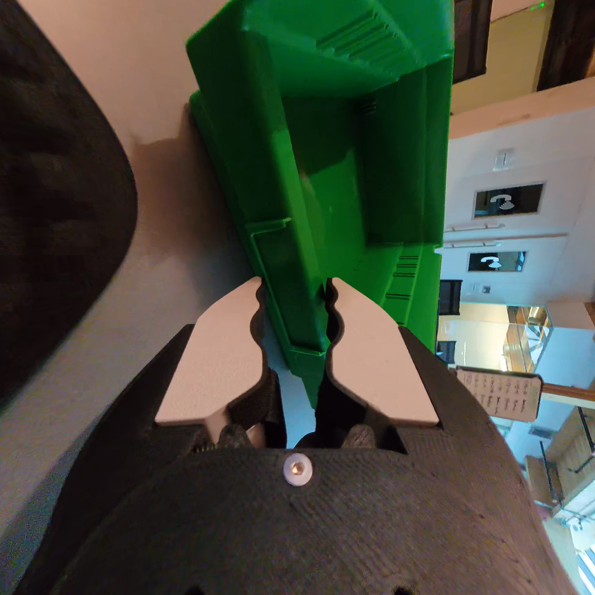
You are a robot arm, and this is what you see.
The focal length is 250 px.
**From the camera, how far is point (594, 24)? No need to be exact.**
The camera sees point (594, 24) at a depth of 404 cm.

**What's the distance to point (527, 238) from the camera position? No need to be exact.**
The z-distance from the camera to point (527, 238) is 401 cm.

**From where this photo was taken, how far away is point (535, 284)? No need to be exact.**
In camera coordinates, point (535, 284) has a depth of 441 cm.

